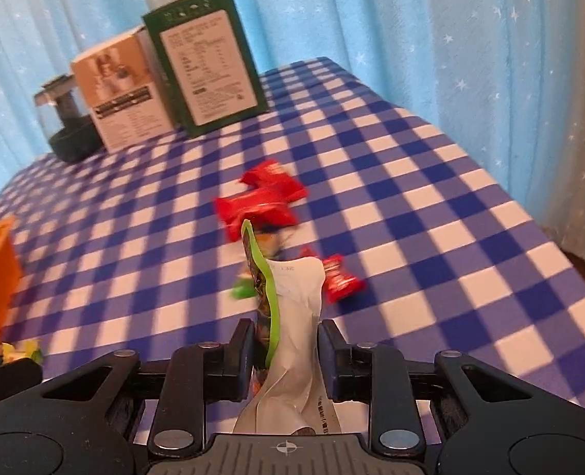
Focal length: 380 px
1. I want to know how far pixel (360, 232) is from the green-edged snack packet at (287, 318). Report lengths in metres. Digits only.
0.183
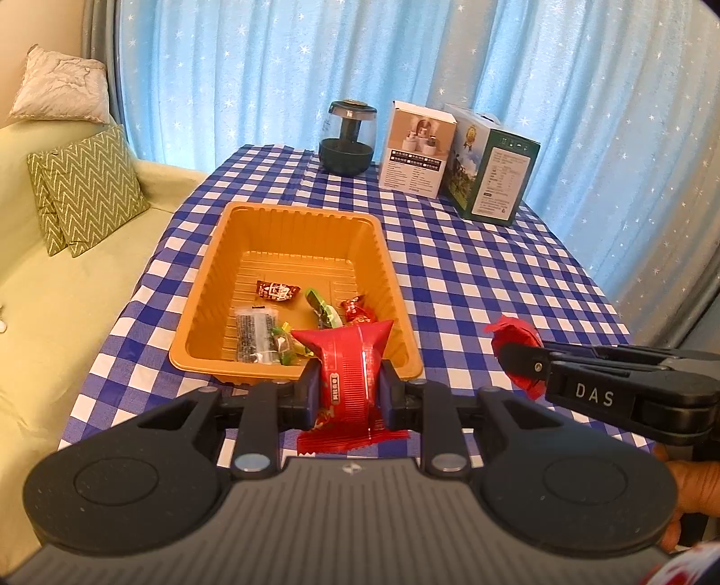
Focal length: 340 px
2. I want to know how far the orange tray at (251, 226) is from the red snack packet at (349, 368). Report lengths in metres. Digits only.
0.359
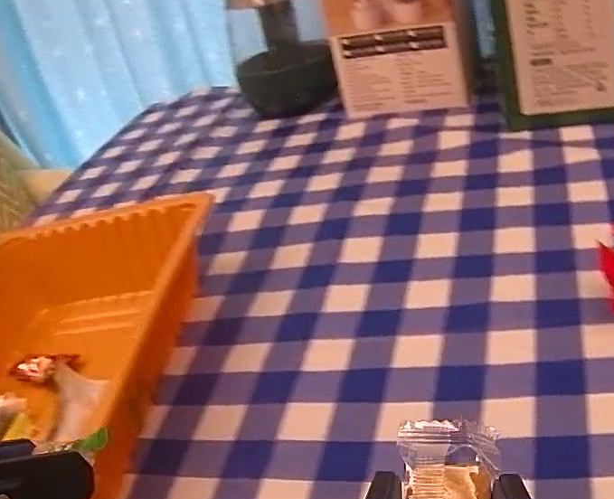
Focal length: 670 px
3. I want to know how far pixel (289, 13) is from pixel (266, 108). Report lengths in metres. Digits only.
0.116
